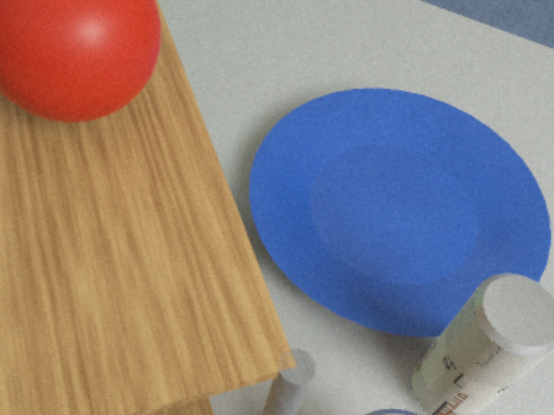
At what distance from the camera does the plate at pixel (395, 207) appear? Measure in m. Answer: 0.591 metres
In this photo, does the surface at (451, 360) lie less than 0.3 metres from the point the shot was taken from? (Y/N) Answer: N
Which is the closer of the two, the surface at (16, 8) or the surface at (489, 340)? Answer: the surface at (16, 8)
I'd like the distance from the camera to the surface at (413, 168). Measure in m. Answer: 0.619 metres
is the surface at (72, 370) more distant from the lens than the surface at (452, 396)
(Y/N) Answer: N
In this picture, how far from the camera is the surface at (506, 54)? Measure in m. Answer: 0.729 metres
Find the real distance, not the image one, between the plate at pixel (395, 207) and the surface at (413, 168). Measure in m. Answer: 0.050 metres
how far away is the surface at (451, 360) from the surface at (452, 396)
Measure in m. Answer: 0.035 metres
